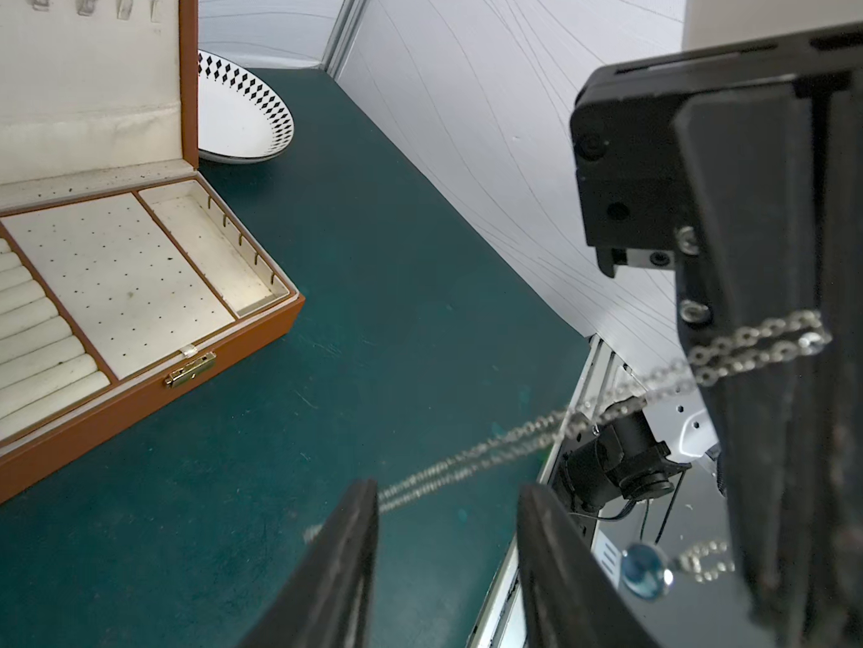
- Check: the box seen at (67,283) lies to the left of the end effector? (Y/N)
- Y
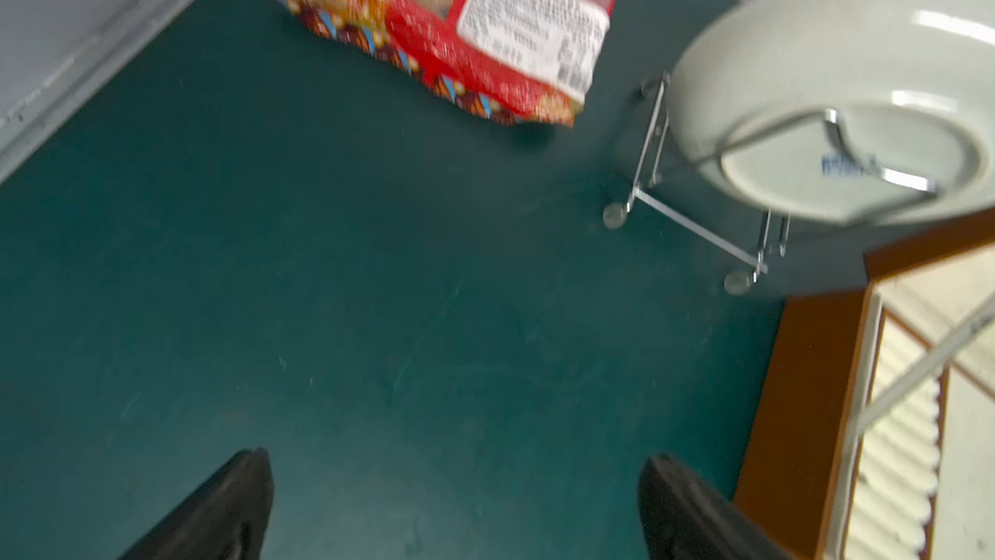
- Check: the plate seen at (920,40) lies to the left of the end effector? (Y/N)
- N
